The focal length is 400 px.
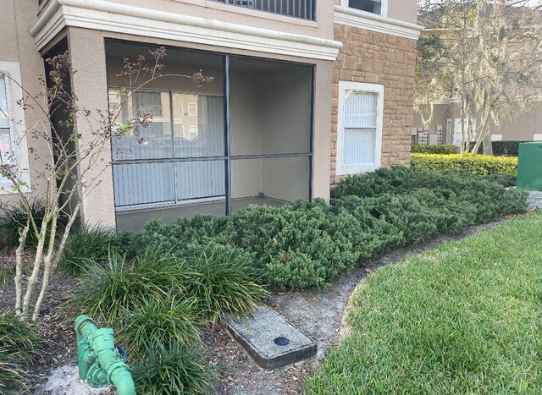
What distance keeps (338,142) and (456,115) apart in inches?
795

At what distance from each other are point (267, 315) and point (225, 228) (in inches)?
64.9

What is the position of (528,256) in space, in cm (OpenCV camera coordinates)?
(305, 70, 478)

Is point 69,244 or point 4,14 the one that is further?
point 4,14

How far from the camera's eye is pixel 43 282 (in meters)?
3.18

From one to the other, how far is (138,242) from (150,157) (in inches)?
158

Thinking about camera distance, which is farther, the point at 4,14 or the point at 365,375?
the point at 4,14

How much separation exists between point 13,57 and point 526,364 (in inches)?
266

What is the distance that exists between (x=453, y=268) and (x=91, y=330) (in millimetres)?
3678

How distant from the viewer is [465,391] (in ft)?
8.18

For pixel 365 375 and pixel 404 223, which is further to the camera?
pixel 404 223

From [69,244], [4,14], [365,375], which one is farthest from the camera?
[4,14]

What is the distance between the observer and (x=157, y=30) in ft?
16.5

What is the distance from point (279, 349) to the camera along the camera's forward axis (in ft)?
9.80

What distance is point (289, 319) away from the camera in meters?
3.60

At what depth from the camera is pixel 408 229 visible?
5477 millimetres

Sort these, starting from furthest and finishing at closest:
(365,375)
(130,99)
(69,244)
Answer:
(130,99)
(69,244)
(365,375)

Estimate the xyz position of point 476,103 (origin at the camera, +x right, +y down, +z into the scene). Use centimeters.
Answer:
(725, -332, 1424)

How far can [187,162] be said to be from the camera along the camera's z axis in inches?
339

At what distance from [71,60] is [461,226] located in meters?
5.73

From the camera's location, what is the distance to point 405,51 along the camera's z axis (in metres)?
9.28

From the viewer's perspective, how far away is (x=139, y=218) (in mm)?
7465

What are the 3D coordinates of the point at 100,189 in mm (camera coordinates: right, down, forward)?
(-2037, -101, 4816)
